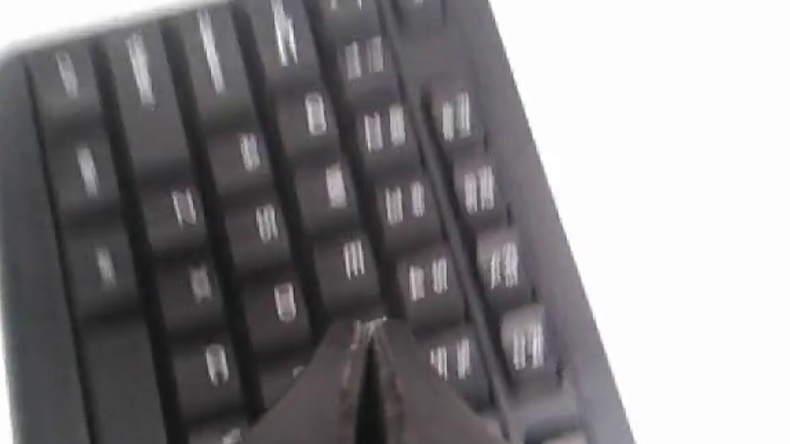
Looking down from my wrist, is the keyboard @ 270,163 off to my left? (Y/N)
Answer:
Y.
If the end effector travels 11 centimetres straight along where it's pointed, does it stop short of the keyboard @ 270,163? (Y/N)
Answer:
N.
To aim the TCP right at the keyboard @ 270,163, is that up or down in the image?
Answer:
Up.
